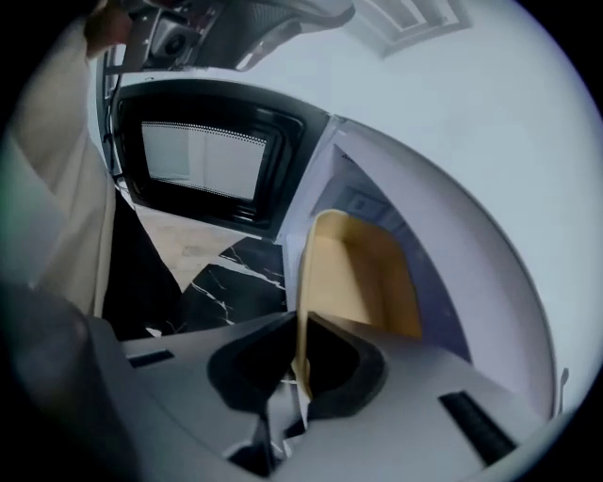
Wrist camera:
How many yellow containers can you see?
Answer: Just one
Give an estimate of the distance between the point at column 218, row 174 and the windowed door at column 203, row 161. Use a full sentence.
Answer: In the real scene, the point at column 218, row 174 and the windowed door at column 203, row 161 are separated by 31 mm, point to point.
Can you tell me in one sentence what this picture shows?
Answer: A gripper holds the edge of a yellow, tray-like container at the opening of a white microwave whose dark windowed door is swung open, with a person standing at the left.
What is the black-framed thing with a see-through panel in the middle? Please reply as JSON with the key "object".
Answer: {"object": "microwave door"}
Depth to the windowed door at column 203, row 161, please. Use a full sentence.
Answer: Measured from the camera, the windowed door at column 203, row 161 is 182 mm away.
